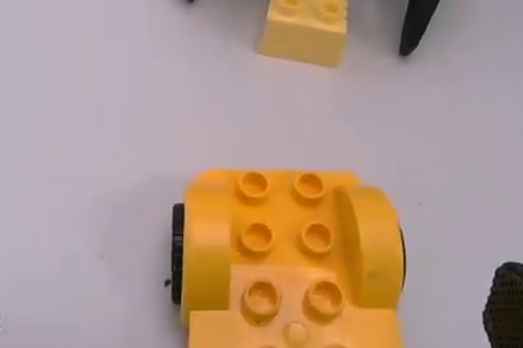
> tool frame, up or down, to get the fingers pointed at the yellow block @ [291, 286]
Move down.
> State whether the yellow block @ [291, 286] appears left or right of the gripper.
Looks like right.
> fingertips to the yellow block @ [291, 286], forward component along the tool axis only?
Around 1.1 inches to go.
